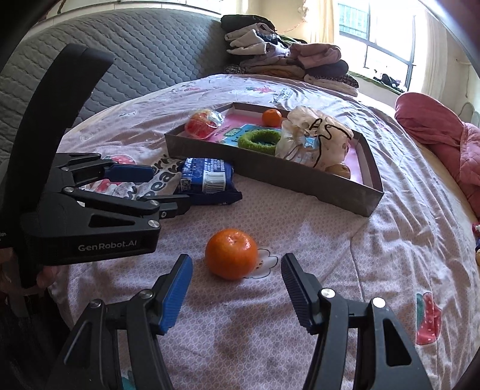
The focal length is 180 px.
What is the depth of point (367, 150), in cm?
24.9
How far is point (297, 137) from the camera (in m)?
0.199
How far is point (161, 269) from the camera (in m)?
0.135
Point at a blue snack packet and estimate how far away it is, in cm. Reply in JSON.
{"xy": [205, 179], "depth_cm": 17.1}
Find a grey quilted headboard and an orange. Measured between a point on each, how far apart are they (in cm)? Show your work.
Grey quilted headboard: at (145, 68), depth ≈ 61.4 cm
Orange: at (230, 251), depth ≈ 12.5 cm
Offset in the image plane ≈ 84.8 cm
Depth offset = 61.4 - 12.5 = 48.9 cm
Distance = √(offset in the image plane² + depth offset²) = √(84.8² + 48.9²) = 97.9 cm
